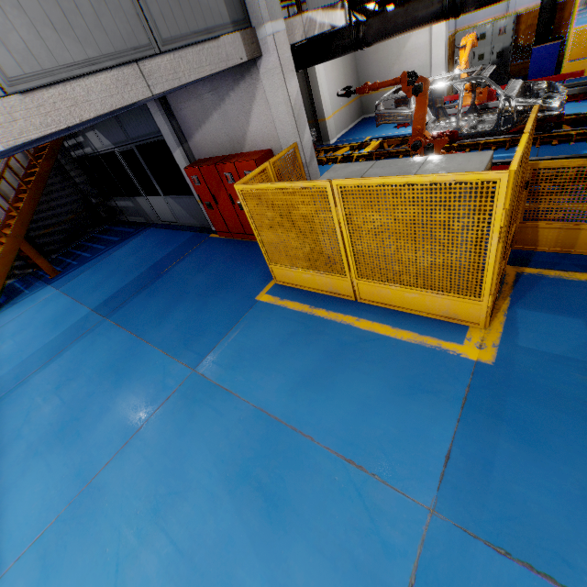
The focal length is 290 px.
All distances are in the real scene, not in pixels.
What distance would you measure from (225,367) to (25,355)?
6007 millimetres

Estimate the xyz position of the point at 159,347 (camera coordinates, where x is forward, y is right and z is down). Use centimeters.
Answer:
(603, -276, 110)

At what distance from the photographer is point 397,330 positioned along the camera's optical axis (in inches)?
180

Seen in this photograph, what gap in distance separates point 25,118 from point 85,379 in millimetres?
4761

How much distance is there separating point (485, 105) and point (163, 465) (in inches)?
545

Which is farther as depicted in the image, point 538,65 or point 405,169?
point 538,65

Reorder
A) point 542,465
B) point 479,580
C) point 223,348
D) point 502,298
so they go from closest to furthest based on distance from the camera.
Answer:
point 479,580 → point 542,465 → point 502,298 → point 223,348

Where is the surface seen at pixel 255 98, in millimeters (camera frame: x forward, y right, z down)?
(6090, -790, -4044)

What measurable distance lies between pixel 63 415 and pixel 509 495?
266 inches

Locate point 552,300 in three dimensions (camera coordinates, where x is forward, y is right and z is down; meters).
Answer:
(4.19, 3.70, 0.10)

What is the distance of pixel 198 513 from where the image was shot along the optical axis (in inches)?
136

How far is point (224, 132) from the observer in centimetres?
718

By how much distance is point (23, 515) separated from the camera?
409 centimetres

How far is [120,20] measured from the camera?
3.66m

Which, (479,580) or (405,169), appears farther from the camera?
(405,169)

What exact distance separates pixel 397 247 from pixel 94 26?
4.61 m

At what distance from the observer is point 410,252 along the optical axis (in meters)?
4.04

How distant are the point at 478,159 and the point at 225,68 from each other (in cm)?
419

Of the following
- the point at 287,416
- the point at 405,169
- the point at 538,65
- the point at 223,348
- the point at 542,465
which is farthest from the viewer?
the point at 538,65

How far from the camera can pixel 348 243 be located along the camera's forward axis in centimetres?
455

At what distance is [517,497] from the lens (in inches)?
108

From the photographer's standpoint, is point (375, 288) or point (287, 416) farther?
point (375, 288)

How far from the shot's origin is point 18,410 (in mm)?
5828
